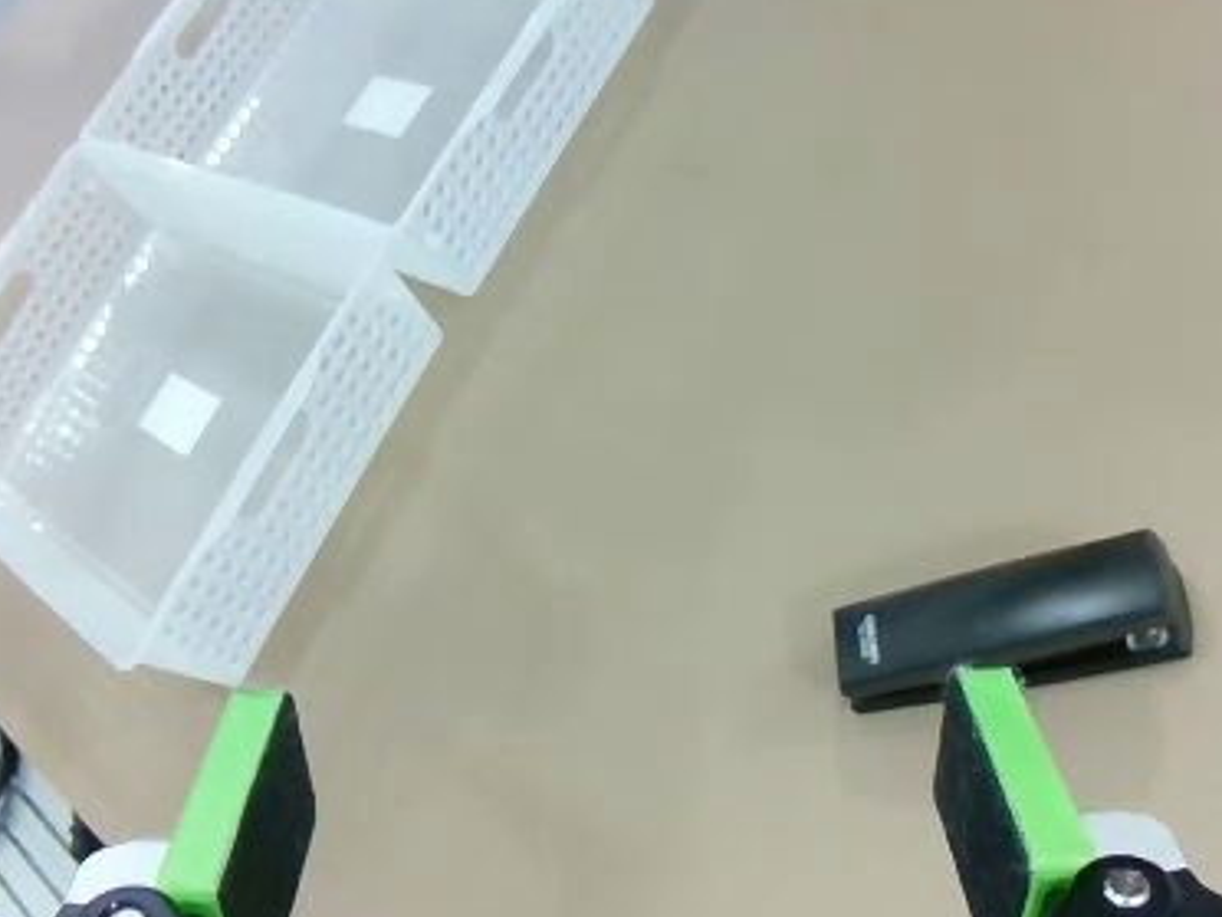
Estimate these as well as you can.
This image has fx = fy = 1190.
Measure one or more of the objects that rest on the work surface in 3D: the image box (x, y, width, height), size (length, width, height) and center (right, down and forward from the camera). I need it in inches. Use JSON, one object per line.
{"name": "black stapler", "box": [834, 529, 358, 181], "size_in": [4.5, 1.4, 2.1], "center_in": [5.2, 2.3, 14.6]}

